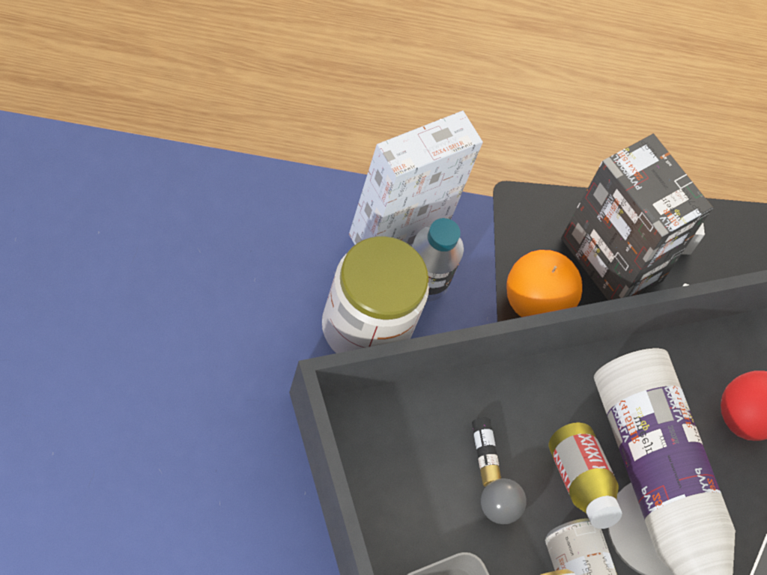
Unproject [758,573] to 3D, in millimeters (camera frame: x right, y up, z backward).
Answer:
(347, -265, -1606)

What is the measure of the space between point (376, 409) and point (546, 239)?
0.271m

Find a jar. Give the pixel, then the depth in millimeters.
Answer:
(375, 295), 1608 millimeters

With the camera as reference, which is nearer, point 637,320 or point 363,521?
point 363,521

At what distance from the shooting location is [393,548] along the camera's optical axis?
161.9 cm

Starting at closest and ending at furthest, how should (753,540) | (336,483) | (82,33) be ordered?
(336,483)
(753,540)
(82,33)

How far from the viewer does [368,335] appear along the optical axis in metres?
1.635

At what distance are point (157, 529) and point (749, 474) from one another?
22.95 inches

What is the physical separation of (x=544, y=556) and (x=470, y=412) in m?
0.159

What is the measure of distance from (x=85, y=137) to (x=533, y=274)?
477 millimetres

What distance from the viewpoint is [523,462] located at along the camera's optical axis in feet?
5.514

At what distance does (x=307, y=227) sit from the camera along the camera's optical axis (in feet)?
5.781

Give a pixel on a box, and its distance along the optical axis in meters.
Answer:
[635,219], 1.664 meters

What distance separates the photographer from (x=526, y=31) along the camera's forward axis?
271.3 cm

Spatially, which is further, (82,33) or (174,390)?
(82,33)

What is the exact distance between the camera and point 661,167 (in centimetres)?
167.2

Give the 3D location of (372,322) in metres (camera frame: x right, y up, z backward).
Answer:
(-0.010, -0.032, -1.615)

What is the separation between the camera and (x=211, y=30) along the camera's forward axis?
2616 mm

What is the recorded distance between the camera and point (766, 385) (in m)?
1.682
